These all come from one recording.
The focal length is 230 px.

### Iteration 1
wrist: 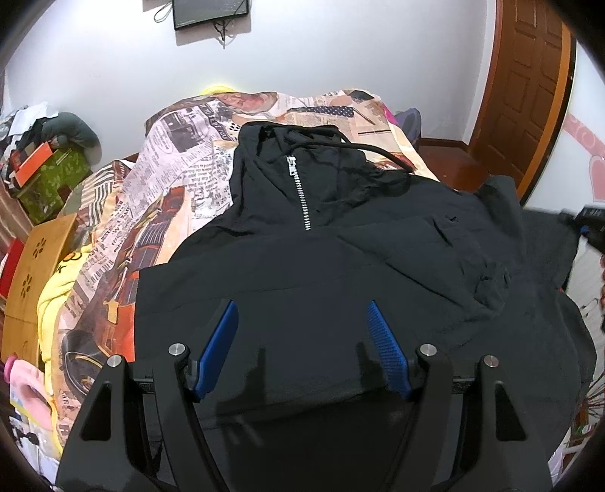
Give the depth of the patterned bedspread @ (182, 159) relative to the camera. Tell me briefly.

Estimated at 42.9 cm.

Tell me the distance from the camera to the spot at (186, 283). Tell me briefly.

Looks like 25.9 cm.

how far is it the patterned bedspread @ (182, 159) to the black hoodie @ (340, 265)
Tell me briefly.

Roughly 41.2 cm.


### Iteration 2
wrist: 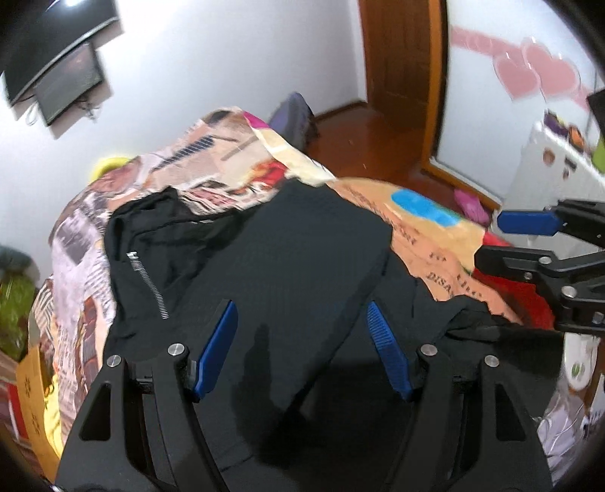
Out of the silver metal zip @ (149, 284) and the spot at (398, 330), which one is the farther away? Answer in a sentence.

The silver metal zip @ (149, 284) sits farther back.

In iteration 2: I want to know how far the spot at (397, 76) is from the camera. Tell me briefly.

Approximately 138.3 cm.

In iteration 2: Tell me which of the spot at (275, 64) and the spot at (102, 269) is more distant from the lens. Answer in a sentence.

That's the spot at (275, 64).

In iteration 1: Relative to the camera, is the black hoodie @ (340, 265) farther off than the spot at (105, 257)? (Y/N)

N

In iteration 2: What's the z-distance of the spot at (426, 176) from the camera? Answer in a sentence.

Its depth is about 116.2 cm.

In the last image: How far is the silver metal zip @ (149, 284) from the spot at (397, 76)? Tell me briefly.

Close to 203.9 cm.

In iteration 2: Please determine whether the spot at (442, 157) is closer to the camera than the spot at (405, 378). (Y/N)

N

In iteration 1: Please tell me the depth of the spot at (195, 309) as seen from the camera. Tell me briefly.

Roughly 23.0 cm.

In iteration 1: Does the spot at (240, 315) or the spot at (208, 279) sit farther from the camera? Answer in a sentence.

The spot at (208, 279) is farther.

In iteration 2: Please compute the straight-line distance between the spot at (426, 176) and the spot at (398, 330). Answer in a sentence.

The distance is about 134.7 cm.

